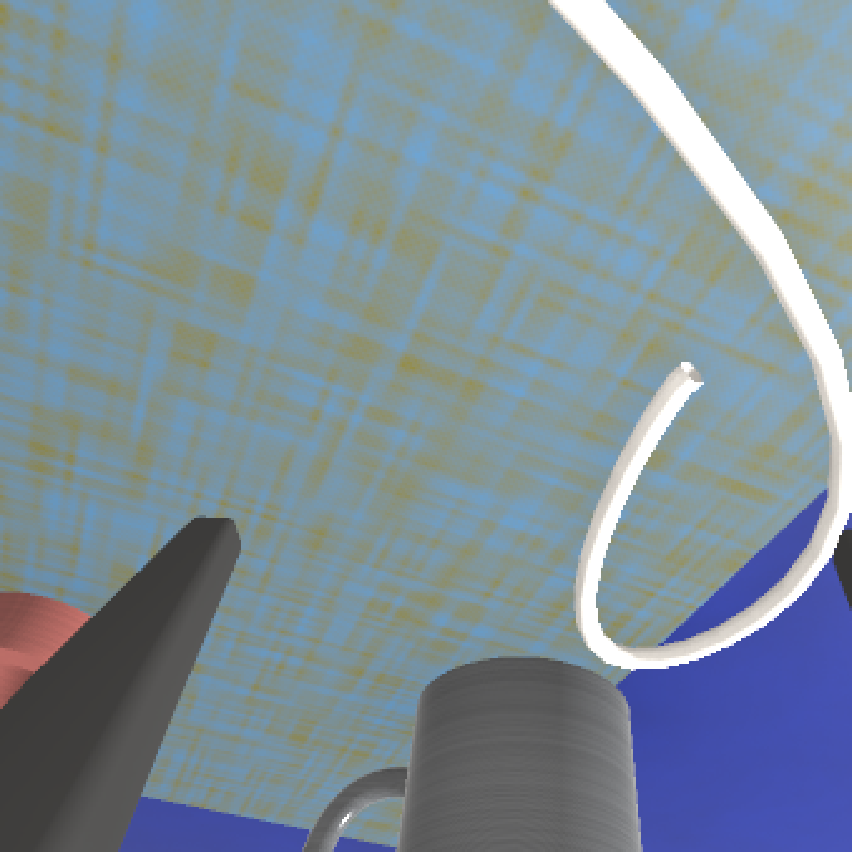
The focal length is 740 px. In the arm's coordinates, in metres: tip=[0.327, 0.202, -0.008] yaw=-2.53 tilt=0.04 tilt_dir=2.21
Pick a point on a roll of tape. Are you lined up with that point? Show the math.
Roll of tape: pixel (3, 639)
Spot straight below the gripper: (539, 299)
Gap right in the picture ≈ -0.163 m
Gap up in the picture ≈ -0.115 m
Picture right, in the arm's axes = (cos(yaw), sin(yaw)) = (cos(-2.53), sin(-2.53)) = (-0.819, -0.574)
Picture up, in the arm's axes = (-sin(yaw), cos(yaw)) = (0.574, -0.819)
Move = gap right × picture right + gap up × picture up = -0.163 × (-0.819, -0.574) + (-0.115) × (0.574, -0.819) = (0.067, 0.188) m
Goal = tip + move = (0.327, 0.202) + (0.067, 0.188) = (0.394, 0.390) m
Distance to move = √(0.067² + 0.188²) = 0.200 m
Lined up (within 0.02 m)? 0.200 ≥ 0.02, so no
